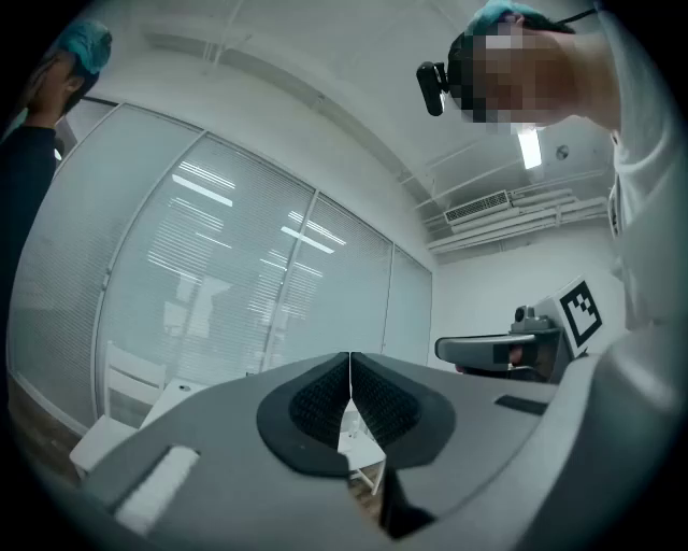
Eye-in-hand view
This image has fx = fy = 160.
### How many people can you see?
I can see two people, one on each side.

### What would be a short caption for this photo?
Gripper view of a glass-walled room

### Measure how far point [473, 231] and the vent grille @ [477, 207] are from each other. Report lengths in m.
0.36

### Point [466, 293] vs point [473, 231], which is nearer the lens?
point [473, 231]

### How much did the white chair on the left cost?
I can't tell what the chair cost from this photo.

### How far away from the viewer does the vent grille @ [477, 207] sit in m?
1.72

